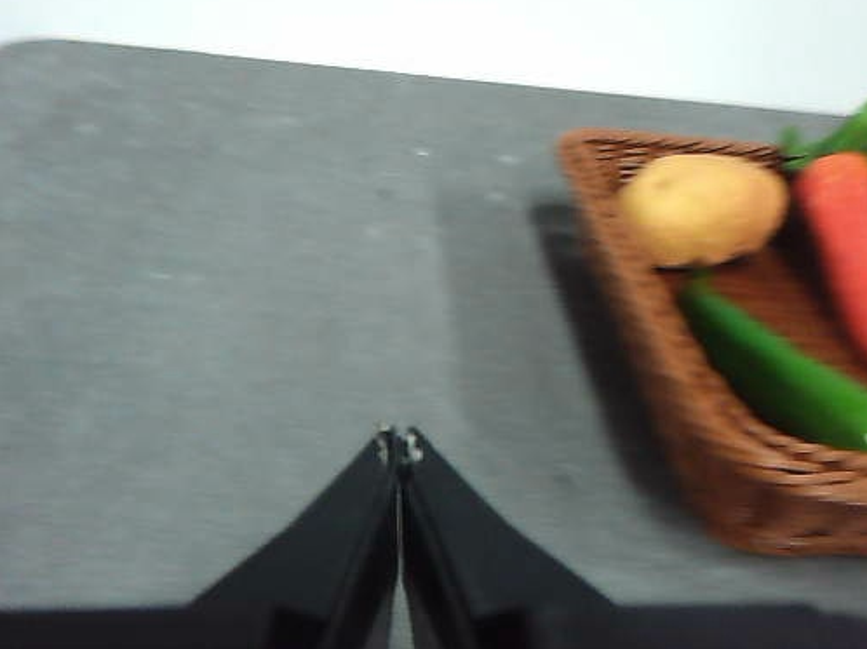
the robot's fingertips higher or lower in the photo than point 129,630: higher
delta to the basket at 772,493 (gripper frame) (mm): right by 113, down by 69, forward by 89
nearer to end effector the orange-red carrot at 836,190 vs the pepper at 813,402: pepper
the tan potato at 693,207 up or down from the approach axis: down
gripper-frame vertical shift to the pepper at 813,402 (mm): down by 72
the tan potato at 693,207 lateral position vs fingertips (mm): right by 149
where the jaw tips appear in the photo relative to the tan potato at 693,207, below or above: below
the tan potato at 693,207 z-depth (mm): 401
